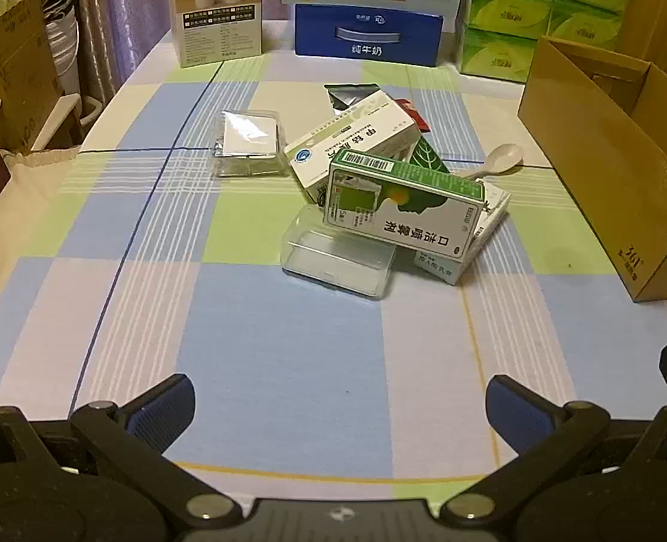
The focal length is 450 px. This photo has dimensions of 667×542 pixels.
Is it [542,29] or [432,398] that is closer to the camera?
[432,398]

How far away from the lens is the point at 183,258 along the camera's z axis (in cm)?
37.1

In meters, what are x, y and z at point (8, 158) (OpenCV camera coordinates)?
(-0.855, -0.295, 0.915)

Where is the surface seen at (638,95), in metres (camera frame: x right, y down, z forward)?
(0.469, -0.272, 0.531)

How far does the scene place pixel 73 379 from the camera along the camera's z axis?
284mm

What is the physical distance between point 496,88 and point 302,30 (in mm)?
316

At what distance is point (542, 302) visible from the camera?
14.00 inches

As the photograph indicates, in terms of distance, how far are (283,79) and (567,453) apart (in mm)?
622

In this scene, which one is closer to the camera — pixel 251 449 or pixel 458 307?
pixel 251 449

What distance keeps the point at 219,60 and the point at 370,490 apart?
2.079 ft

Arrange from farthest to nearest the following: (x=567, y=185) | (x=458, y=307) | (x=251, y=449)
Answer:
(x=567, y=185), (x=458, y=307), (x=251, y=449)

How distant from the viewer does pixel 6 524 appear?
0.148 ft

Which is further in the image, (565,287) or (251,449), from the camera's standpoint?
(565,287)

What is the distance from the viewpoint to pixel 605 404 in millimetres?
289

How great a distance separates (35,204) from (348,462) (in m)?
0.899

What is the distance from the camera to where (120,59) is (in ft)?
4.895

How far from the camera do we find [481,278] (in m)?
0.371

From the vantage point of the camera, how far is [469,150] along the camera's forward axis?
1.655 ft

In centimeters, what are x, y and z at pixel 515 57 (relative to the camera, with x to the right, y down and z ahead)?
(29.0, -34.3, 61.3)

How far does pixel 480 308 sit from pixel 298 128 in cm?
30.3

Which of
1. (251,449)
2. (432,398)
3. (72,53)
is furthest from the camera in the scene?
(72,53)

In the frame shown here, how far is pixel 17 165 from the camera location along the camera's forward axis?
897 mm

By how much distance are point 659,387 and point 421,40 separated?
58.2 centimetres
